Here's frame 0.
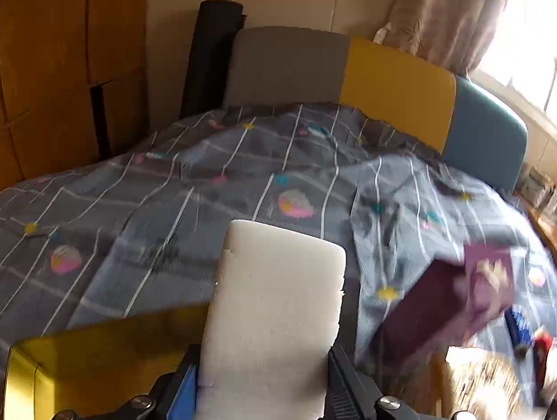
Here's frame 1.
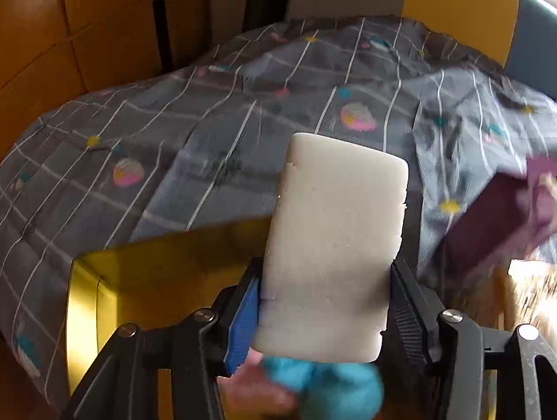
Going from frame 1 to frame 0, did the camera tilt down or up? up
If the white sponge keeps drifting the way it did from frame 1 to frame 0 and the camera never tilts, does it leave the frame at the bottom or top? bottom
